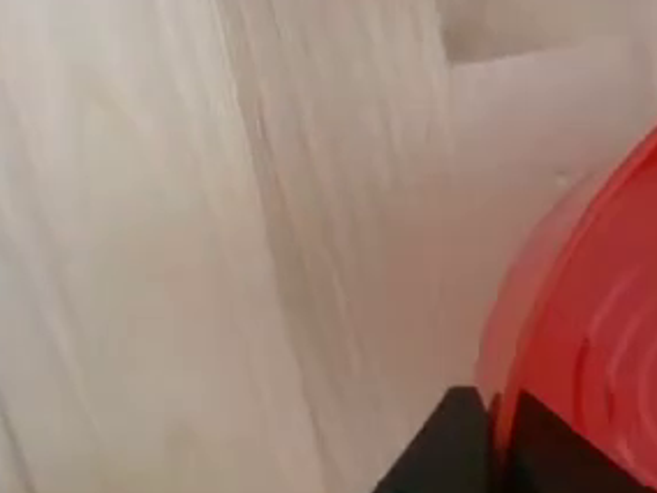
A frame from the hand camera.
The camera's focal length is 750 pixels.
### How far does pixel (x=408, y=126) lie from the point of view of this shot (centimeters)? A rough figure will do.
Somewhere near 19 centimeters.

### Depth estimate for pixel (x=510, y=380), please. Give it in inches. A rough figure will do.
About 4 inches.

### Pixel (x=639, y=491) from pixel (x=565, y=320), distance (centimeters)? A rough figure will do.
I'd say 6 centimeters.

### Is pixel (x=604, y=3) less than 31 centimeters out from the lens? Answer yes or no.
Yes.

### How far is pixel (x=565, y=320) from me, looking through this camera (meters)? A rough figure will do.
I'd estimate 0.13 meters.

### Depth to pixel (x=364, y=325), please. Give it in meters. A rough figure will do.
Roughly 0.19 meters from the viewpoint.

